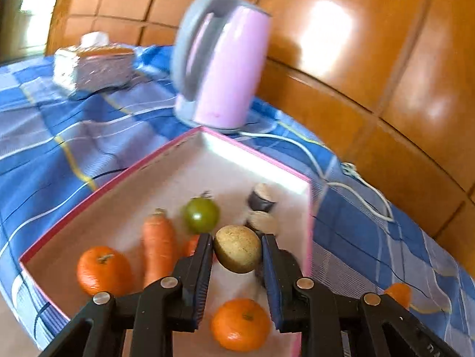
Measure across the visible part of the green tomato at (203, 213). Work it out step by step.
Actual span ≈ 3.4 cm
Edge pixels: (185, 224), (217, 206)
Apparent span = √((217 − 185)² + (224 − 206)²) = 37 px
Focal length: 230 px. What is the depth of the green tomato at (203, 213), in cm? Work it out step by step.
Depth = focal length × actual span ÷ apparent span = 230 × 3.4 ÷ 37 = 21.1 cm
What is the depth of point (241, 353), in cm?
12.8
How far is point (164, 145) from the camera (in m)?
0.260
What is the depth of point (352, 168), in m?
0.508
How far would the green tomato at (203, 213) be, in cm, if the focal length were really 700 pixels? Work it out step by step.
Depth = focal length × actual span ÷ apparent span = 700 × 3.4 ÷ 37 = 64.3 cm
